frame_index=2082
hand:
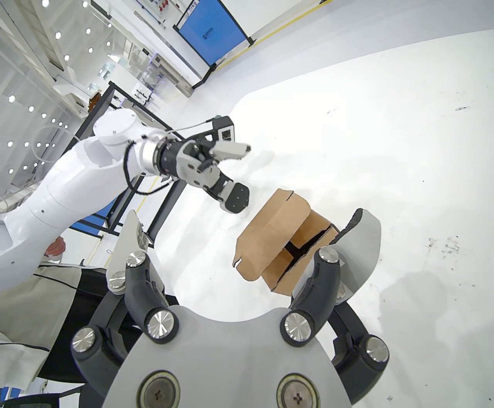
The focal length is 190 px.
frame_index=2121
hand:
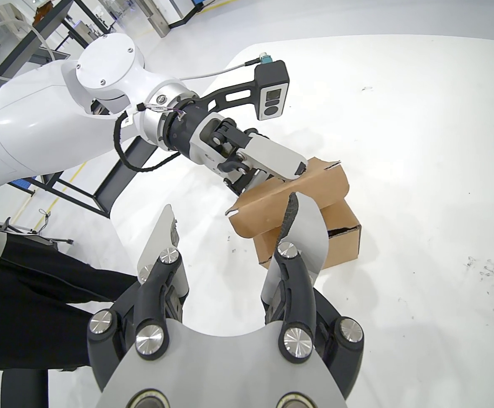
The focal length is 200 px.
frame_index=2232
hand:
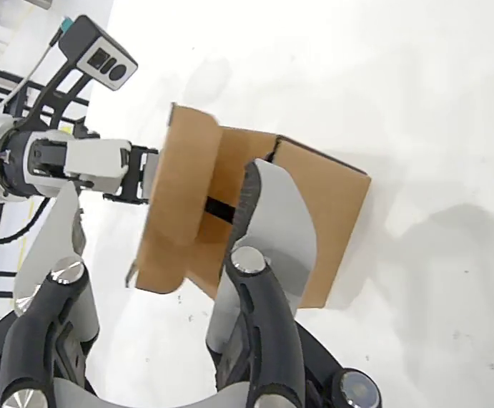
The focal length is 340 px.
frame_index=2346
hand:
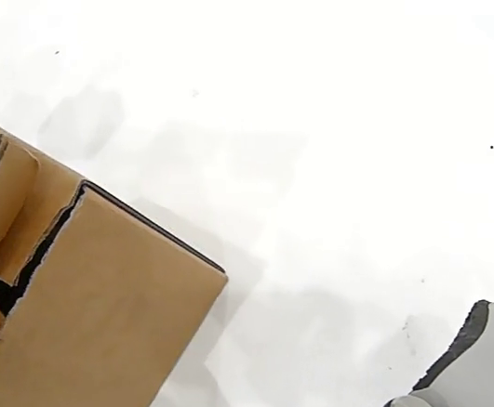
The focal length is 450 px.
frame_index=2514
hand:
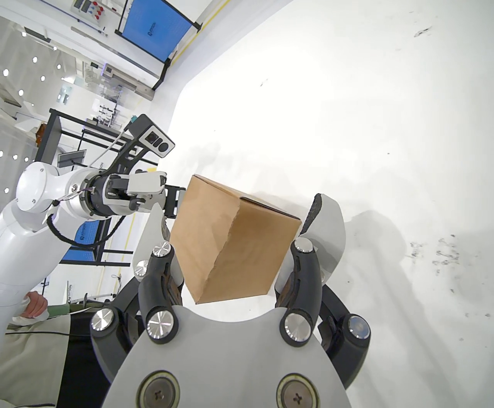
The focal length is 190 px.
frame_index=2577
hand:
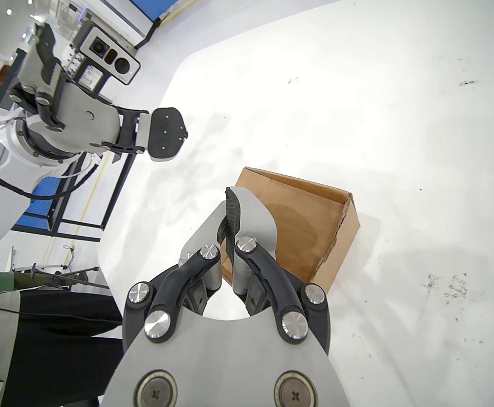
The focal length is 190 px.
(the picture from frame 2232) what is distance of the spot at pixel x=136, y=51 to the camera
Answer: 439 mm.
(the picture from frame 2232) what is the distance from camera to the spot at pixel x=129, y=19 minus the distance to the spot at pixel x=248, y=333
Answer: 391 mm.
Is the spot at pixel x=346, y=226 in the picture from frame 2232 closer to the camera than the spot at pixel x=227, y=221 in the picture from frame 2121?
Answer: Yes.
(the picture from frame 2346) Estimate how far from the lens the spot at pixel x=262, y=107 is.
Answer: 204 mm.
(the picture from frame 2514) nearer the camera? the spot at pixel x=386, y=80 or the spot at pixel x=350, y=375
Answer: The spot at pixel x=350, y=375.
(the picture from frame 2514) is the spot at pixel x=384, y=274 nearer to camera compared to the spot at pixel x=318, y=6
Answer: Yes.
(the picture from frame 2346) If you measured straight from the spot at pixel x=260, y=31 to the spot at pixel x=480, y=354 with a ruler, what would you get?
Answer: 182 mm.
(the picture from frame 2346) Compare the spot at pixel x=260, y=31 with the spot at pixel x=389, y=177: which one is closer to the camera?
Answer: The spot at pixel x=389, y=177.
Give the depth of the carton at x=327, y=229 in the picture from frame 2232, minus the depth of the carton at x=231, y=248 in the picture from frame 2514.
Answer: 67 mm.
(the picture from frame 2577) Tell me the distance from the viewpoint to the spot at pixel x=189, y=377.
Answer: 46 mm.
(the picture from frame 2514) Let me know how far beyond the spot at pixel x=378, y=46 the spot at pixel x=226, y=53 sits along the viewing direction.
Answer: 223 mm.
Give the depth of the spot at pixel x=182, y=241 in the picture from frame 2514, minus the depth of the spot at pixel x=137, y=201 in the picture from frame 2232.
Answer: -110 mm.
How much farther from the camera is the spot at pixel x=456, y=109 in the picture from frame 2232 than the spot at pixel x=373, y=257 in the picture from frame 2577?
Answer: 43 mm.
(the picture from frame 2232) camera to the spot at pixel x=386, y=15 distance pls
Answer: 214 mm.
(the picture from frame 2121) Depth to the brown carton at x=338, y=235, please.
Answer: 165 mm.
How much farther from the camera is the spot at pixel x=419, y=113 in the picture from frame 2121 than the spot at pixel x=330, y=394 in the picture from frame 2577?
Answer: 206 mm.
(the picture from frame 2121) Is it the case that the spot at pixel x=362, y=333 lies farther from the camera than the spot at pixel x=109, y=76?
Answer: No.
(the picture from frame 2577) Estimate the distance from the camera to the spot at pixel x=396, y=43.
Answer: 169 mm.
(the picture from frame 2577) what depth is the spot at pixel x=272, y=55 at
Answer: 276 mm.
